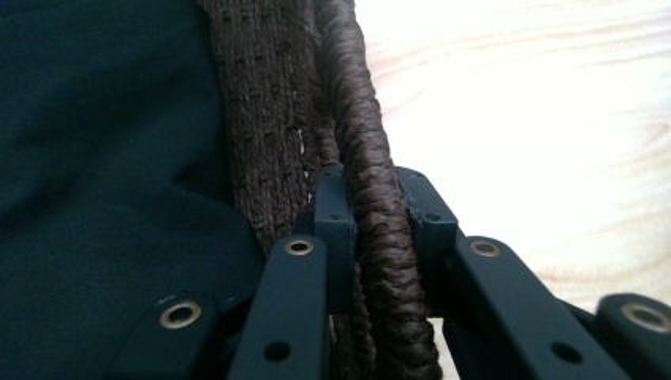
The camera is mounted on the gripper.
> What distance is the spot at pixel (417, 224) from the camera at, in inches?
3.2 in
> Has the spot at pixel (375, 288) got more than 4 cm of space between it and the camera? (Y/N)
Y
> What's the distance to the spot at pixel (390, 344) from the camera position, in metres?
0.074 m
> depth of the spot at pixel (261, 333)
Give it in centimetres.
5.3 cm
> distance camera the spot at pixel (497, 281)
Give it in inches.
2.6 in
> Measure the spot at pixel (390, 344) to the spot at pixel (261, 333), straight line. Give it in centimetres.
3.4 cm
